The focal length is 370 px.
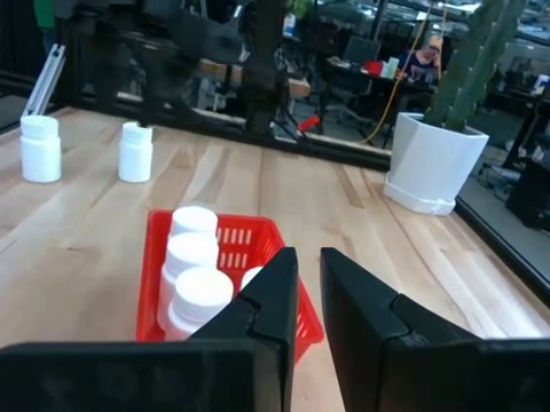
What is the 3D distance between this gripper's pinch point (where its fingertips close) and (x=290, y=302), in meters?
0.038

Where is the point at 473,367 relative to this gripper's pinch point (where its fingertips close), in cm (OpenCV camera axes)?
(0.9, -0.1, -7.0)

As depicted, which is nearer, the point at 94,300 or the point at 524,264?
the point at 94,300

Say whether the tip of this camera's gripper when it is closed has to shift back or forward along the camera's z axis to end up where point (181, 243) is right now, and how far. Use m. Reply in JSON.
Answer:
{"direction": "forward", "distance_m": 0.157}

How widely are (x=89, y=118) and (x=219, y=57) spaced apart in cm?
47.2

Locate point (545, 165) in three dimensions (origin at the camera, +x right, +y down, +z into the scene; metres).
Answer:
(2.152, -0.323, 2.890)

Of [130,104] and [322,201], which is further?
[130,104]

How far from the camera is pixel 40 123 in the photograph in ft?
1.390

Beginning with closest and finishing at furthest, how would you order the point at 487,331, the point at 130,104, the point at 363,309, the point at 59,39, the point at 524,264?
the point at 363,309, the point at 487,331, the point at 524,264, the point at 59,39, the point at 130,104

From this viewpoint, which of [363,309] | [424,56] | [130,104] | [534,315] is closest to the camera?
[363,309]

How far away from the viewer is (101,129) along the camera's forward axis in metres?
0.644

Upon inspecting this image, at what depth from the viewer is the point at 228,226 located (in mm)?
348

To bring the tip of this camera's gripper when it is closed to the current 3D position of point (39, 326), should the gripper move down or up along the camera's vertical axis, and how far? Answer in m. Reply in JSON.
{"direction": "down", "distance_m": 0.069}

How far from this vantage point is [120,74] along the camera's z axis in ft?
1.226

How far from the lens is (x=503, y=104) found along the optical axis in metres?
3.584

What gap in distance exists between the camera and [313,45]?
11.360 ft

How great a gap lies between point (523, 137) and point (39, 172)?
4122mm

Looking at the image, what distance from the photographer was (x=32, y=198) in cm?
41.2

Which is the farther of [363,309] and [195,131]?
[195,131]

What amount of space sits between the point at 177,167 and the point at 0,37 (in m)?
2.370

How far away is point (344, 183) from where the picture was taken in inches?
26.23

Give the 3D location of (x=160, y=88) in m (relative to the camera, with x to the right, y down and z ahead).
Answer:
(-0.104, -0.108, 0.341)

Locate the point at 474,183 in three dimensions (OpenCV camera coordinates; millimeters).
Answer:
(2013, -225, 3691)

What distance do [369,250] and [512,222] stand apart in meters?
3.100

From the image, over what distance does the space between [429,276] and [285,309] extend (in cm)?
42.6

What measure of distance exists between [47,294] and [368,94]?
3.592 meters

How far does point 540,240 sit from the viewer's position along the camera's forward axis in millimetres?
2764
